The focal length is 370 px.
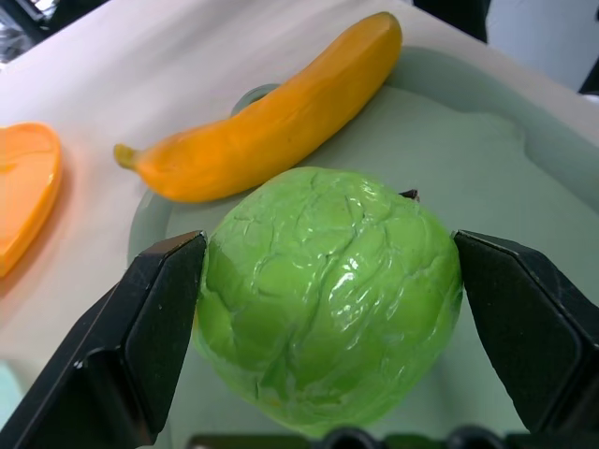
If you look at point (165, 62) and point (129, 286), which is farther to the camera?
point (165, 62)

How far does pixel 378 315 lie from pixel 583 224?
92 mm

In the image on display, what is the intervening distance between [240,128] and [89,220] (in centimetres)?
12.4

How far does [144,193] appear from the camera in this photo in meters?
0.221

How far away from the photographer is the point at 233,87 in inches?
9.91

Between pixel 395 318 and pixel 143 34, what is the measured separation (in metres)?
0.402

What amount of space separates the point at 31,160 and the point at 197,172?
0.199 meters

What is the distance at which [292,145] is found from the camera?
6.80 inches

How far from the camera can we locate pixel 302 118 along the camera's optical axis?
169 millimetres

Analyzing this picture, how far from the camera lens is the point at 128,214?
21.6 cm

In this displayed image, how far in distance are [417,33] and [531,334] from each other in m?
0.201

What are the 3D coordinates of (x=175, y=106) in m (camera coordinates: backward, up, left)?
(-0.265, 0.086, 0.089)

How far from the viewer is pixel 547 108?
153 millimetres

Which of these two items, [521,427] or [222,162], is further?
[222,162]

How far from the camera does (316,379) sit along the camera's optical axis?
0.078 m

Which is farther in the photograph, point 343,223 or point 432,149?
point 432,149

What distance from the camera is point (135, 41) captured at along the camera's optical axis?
0.367m

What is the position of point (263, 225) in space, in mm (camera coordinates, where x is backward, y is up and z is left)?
(-94, 0, 9)

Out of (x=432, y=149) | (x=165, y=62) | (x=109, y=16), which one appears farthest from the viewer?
(x=109, y=16)

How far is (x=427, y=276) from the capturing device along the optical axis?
84 mm

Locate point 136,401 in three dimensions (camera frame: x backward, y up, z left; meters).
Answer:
(-0.064, -0.031, 0.028)

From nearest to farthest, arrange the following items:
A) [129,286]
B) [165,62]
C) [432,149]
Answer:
[129,286] → [432,149] → [165,62]

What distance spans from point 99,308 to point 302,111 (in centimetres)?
12.8
